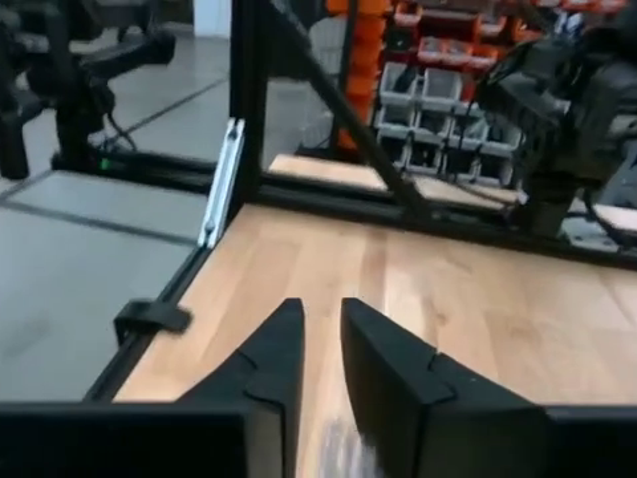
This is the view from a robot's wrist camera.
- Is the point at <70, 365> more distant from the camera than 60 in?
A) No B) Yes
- A) No
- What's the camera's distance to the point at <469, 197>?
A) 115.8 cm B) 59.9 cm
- B) 59.9 cm
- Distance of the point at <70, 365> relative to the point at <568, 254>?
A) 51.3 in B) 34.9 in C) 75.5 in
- A) 51.3 in
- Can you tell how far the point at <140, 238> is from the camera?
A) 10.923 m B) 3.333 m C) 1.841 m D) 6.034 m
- C) 1.841 m
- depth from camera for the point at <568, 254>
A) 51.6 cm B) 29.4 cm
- A) 51.6 cm
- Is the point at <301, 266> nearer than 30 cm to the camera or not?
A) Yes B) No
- B) No
